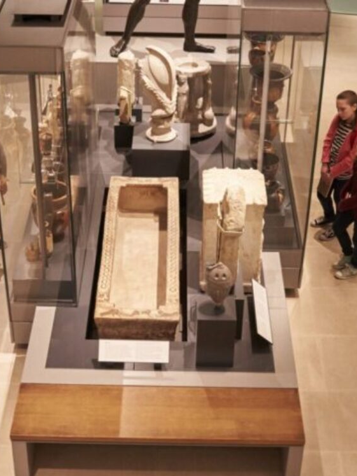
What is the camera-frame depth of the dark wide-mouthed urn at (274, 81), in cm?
726.2
